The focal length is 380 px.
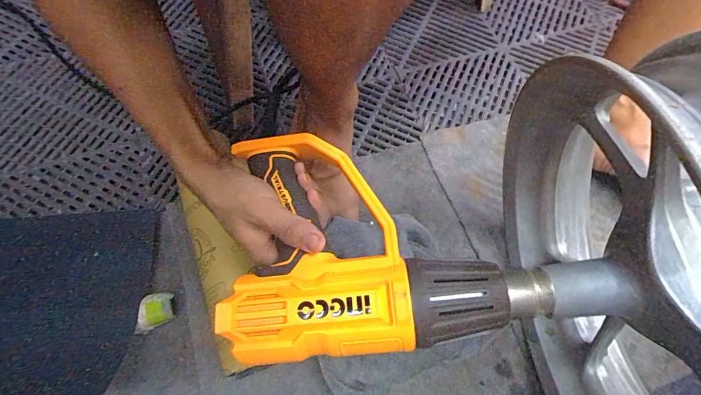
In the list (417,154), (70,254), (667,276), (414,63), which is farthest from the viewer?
(414,63)

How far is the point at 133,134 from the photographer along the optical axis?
1.825 feet

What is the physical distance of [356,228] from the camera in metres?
0.463

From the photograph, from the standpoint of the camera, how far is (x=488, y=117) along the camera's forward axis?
595mm

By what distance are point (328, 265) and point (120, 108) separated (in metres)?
0.465

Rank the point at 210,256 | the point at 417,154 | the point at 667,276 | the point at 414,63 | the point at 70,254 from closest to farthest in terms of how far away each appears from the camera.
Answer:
the point at 667,276 < the point at 210,256 < the point at 70,254 < the point at 417,154 < the point at 414,63

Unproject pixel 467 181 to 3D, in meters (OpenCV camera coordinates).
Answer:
(0.165, -0.023, 0.542)

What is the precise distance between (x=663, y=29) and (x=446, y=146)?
0.269m

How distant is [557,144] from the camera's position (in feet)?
1.301

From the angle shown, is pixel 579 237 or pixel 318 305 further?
pixel 579 237

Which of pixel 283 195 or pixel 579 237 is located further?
pixel 579 237

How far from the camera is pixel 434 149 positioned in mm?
559

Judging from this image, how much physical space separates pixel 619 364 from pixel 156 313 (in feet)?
1.664

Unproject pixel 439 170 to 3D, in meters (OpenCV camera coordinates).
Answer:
(0.126, -0.038, 0.545)

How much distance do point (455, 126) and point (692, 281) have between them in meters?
0.368

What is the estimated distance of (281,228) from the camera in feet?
1.002

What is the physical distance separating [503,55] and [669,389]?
51.9 centimetres

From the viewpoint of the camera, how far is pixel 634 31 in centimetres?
43.8

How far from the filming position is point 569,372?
41.1 centimetres

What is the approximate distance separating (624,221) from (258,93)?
442 mm

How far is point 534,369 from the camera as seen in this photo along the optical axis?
0.445 metres

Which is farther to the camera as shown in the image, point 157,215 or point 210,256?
point 157,215

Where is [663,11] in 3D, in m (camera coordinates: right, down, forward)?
(0.338, -0.202, 0.416)
